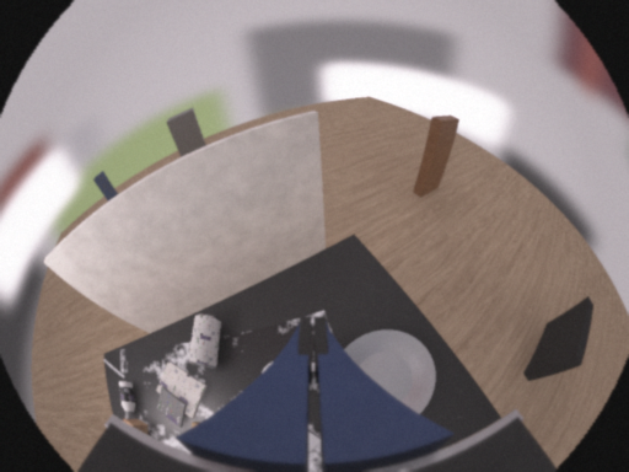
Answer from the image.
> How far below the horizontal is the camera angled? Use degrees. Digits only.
51
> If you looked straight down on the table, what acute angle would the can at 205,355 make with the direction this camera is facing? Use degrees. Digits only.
2
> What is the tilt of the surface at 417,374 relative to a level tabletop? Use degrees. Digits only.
19
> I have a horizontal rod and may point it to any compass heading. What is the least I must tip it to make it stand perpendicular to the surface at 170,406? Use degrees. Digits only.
78
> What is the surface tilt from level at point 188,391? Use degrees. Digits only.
0
